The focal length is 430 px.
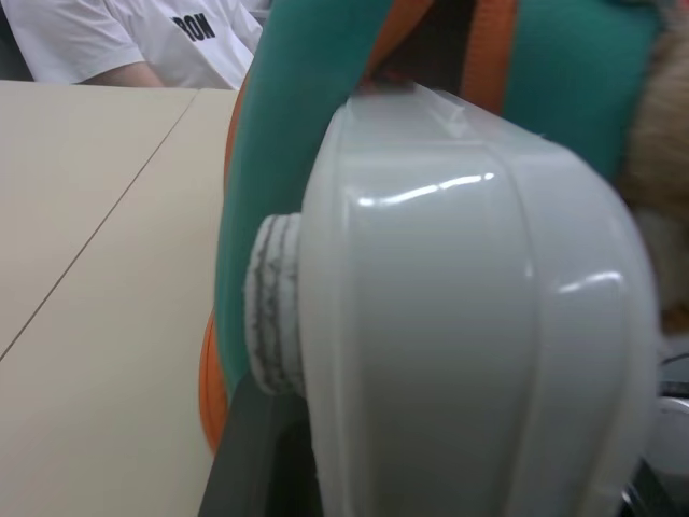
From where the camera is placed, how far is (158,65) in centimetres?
80.8

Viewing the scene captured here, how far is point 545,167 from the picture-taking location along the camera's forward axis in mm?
65

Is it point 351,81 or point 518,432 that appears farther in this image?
point 351,81

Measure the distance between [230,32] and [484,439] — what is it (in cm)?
102.4

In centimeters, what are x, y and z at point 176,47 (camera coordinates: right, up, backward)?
(-32.2, 40.7, -80.3)

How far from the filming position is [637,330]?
2.03 inches

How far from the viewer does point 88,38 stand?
0.755m

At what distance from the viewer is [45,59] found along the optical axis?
30.94 inches

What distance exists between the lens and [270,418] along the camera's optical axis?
2.57 inches

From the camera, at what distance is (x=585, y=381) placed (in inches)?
2.03

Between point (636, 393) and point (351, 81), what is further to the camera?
point (351, 81)

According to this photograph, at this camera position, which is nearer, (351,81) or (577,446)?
(577,446)

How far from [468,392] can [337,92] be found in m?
0.061

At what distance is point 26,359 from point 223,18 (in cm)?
85.7

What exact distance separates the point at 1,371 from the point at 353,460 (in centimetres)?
29.0

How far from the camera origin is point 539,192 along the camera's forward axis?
60mm

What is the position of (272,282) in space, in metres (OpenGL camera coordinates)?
(-0.009, -0.003, -0.055)

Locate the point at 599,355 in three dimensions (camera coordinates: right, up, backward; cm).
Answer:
(3.1, -1.2, -5.2)

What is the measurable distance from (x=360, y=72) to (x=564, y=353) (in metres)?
0.063

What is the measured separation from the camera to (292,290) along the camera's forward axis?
54 mm
